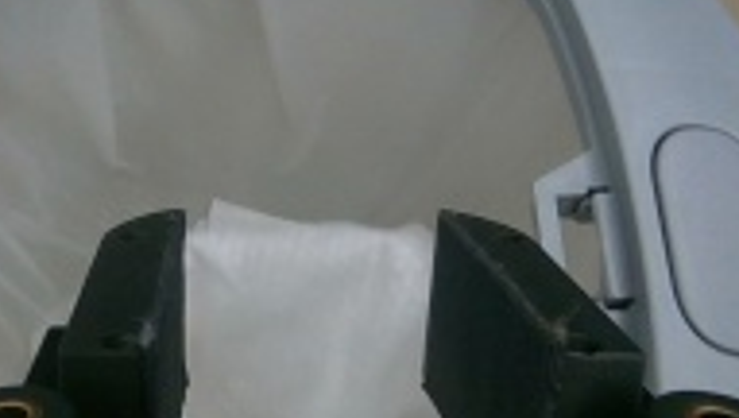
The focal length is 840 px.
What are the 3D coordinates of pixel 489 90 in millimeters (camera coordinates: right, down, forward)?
(27, -28, 205)

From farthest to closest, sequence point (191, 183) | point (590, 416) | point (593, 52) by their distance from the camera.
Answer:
1. point (191, 183)
2. point (593, 52)
3. point (590, 416)

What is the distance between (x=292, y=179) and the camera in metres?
0.263

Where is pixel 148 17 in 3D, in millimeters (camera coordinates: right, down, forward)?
(-57, -50, 213)

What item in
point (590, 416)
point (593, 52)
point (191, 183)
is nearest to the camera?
point (590, 416)

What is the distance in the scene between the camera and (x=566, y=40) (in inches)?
6.72

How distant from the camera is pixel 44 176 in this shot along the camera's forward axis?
24.5 centimetres

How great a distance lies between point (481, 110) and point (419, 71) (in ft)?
0.062

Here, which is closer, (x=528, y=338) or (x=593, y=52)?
(x=528, y=338)

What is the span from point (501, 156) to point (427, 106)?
1.00 inches

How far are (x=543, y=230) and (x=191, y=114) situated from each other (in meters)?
0.127

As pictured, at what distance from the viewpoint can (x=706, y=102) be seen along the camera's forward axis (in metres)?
0.164

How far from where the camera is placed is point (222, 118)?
0.247m

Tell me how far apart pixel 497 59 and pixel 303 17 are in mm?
50

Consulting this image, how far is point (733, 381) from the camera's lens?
143 mm

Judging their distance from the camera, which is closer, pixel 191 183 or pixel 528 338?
pixel 528 338

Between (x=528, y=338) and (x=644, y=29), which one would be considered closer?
(x=528, y=338)

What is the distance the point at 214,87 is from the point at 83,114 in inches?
1.56

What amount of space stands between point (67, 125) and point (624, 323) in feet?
0.536

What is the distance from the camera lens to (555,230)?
15.7 centimetres

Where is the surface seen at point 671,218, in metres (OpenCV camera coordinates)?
(0.050, 0.002, 0.152)

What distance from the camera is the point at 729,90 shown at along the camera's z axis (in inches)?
6.57

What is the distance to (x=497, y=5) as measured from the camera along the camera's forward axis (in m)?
0.190
